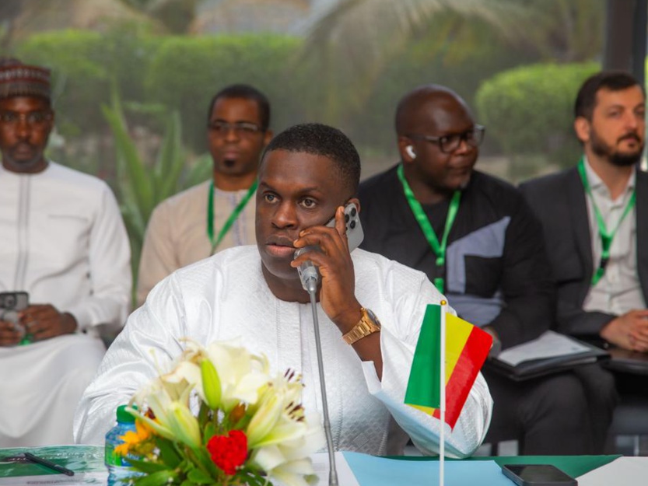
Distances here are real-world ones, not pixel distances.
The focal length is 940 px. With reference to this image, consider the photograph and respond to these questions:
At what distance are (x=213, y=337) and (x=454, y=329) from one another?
881 mm

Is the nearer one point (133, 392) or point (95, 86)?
point (133, 392)

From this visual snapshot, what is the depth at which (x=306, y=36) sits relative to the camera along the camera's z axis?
19.3ft

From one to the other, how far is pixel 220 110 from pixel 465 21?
74.1 inches

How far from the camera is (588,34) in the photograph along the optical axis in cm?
599

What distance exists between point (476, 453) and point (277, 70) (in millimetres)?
2629

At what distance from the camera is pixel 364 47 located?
5.93 meters

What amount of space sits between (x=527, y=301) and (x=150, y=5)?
3005mm

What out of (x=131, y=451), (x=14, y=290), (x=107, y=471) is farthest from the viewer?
(x=14, y=290)

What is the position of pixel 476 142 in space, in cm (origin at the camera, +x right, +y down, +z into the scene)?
(75, -49, 462)

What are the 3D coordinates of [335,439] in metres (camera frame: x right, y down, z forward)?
(0.03, 0.58, 2.75)

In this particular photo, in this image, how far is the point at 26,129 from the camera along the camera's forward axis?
186 inches

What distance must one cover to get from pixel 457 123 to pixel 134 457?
304cm

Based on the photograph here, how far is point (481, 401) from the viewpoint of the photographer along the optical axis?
2.62 metres

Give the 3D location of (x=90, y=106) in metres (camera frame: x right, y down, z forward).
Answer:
(-1.44, -0.84, 5.78)

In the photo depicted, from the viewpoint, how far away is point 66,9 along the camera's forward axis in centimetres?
571

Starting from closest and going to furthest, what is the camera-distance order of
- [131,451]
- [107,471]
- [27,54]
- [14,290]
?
[131,451], [107,471], [14,290], [27,54]

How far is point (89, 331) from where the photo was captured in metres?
4.65

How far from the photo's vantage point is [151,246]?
4.96 meters

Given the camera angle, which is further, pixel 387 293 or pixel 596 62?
pixel 596 62

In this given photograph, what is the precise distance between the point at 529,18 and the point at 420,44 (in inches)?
28.2

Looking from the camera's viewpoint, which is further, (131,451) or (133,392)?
(133,392)

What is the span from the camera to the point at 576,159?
6.08 meters
